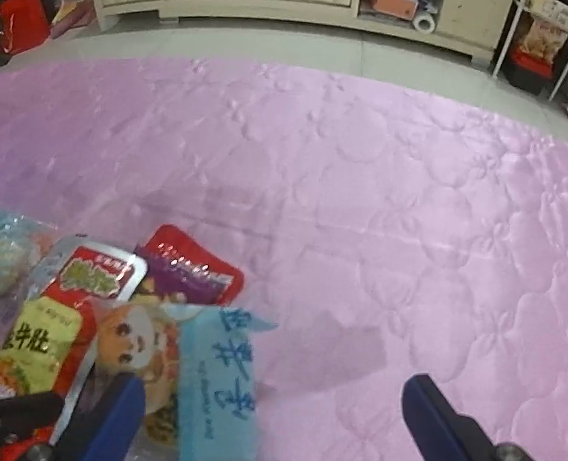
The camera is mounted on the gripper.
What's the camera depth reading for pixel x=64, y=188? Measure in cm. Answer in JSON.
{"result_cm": 25.5}
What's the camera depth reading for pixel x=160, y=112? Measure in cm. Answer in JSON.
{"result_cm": 31.0}
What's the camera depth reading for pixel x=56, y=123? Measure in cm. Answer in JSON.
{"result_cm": 29.2}
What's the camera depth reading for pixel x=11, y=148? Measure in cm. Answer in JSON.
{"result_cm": 27.4}
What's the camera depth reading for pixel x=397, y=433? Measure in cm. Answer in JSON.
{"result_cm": 17.1}
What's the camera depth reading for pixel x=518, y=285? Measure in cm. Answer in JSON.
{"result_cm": 22.4}
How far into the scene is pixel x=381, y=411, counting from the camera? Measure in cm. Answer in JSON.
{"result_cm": 17.8}
